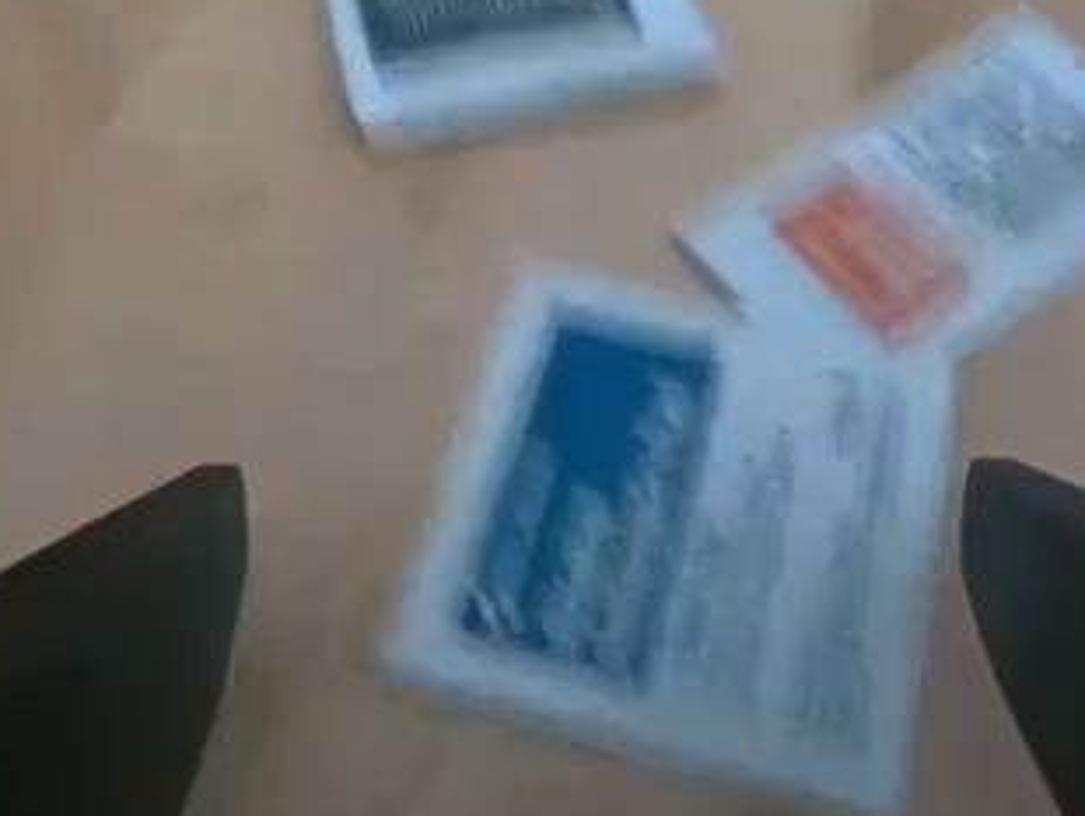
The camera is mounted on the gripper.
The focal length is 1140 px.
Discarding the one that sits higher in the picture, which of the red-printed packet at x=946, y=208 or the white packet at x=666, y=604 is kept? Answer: the white packet
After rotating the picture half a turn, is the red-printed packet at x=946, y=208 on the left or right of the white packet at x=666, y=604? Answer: left
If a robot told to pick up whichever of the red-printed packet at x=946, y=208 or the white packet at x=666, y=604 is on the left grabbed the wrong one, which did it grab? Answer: the red-printed packet
